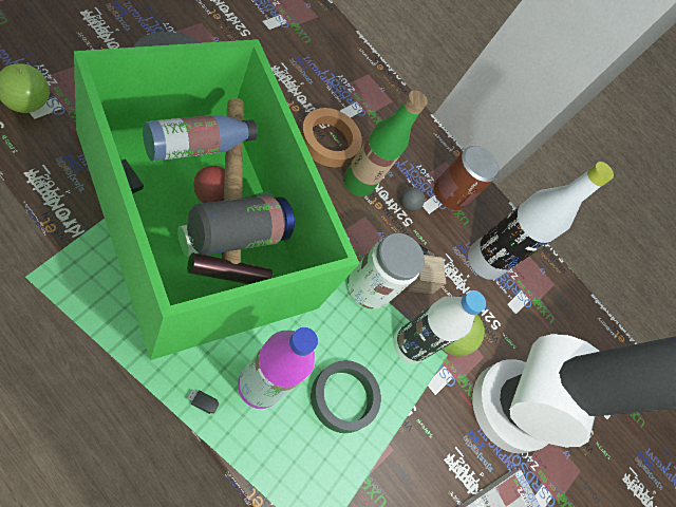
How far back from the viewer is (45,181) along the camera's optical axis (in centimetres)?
86.7

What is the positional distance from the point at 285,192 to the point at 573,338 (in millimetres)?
472

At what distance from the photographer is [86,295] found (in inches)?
32.13

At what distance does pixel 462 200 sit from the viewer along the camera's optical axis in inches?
42.54

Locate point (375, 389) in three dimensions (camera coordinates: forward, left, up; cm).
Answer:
(87.9, -5.5, -19.9)

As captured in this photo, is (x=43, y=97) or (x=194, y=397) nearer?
(x=194, y=397)

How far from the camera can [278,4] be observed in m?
1.19

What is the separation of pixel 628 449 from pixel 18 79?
3.689ft

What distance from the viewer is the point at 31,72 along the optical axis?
2.831 ft

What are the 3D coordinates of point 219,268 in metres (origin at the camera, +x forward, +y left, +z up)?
(0.769, 0.152, -0.020)

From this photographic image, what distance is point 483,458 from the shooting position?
3.015 feet

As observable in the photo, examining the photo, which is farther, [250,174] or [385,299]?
[250,174]

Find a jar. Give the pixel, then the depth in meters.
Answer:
[386, 270], 0.859 meters

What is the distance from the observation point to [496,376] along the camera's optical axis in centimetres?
95.0

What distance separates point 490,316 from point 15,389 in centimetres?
119.1

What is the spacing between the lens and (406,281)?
0.87 metres

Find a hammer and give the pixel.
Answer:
(230, 191)

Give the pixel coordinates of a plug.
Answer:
[203,401]

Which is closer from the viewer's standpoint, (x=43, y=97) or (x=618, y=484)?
(x=43, y=97)

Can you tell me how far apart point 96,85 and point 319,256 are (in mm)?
389
